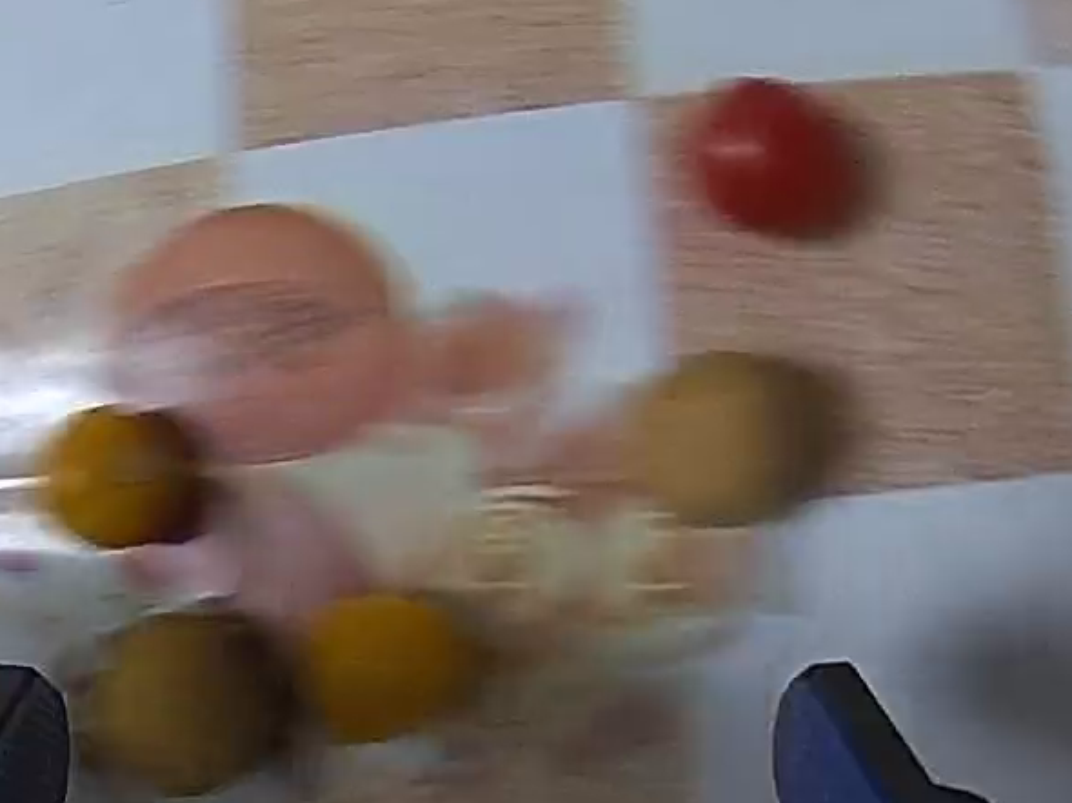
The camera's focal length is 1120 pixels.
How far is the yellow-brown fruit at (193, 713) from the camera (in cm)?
16.5
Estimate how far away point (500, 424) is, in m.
0.167
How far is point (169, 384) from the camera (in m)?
0.178
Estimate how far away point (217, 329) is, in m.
0.177
